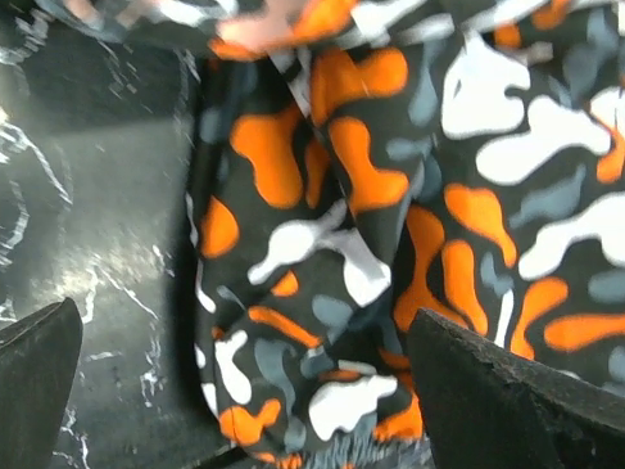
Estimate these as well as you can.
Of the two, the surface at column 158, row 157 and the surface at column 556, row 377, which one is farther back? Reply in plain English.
It would be the surface at column 158, row 157.
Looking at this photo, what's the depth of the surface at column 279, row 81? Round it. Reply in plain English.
I'd say 25 cm.
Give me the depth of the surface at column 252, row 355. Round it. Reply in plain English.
Around 27 cm.
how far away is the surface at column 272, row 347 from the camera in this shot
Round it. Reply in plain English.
It's roughly 26 cm from the lens.
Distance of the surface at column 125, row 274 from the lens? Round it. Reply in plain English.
The depth is 24 cm.
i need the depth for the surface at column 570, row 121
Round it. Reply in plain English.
Depth: 25 cm.
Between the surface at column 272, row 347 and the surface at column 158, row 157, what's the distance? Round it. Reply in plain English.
~10 cm
